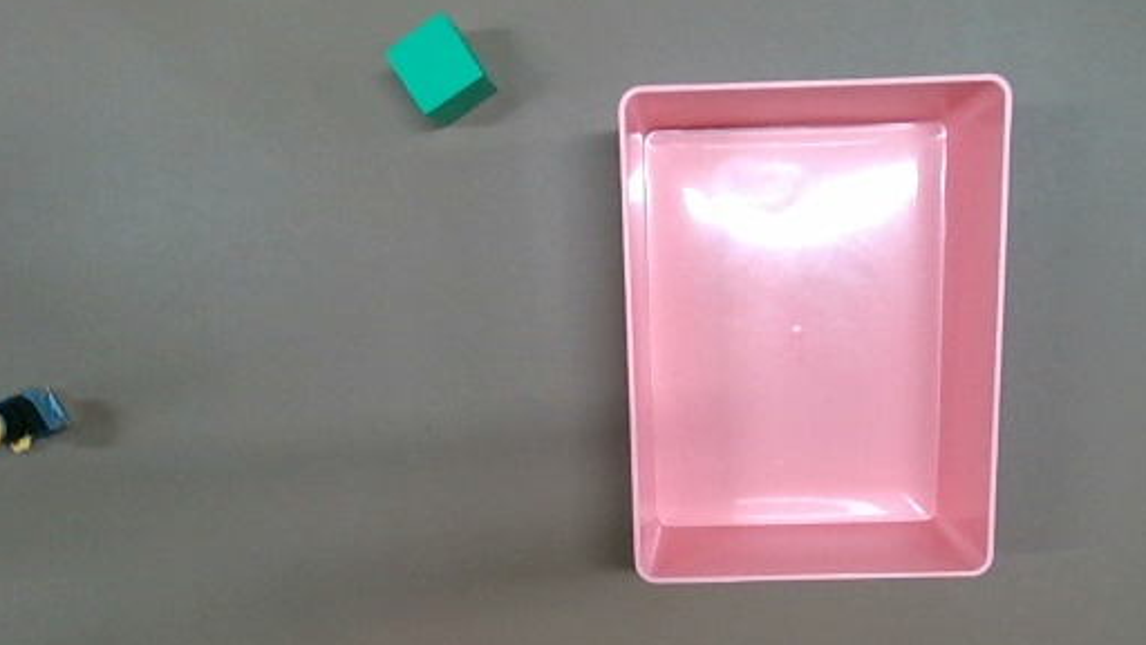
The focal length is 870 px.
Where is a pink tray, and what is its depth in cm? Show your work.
Location: (815, 227)
Edges: (815, 84), (827, 577)
Size in pixels = sqrt((827 - 815)^2 + (577 - 84)^2) = 493 px
Physical size ≈ 32.5 cm
Distance = focal length * physical size / size in pixels = 870 * 32.5 / 493 = 57.4 cm
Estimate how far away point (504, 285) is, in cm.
65.2
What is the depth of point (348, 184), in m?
0.641
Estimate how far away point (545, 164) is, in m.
0.634
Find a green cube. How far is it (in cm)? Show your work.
Location: (437, 63)
Edges: (410, 91), (472, 50)
Size in pixels = sqrt((472 - 410)^2 + (91 - 50)^2) = 74 px
Physical size ≈ 5.0 cm
Distance = focal length * physical size / size in pixels = 870 * 5.0 / 74 = 58.8 cm
